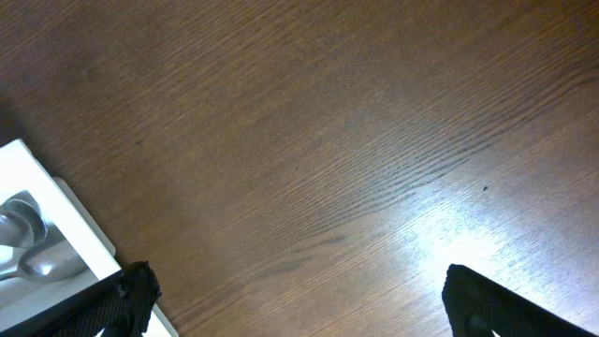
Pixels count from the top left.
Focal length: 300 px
If the gripper moves 5.4 cm in the direction it points, is it still short of the spoon at (23, 229), or not? Answer yes or no. yes
Left or right of the gripper: the spoon at (23, 229)? Tell me briefly. Left!
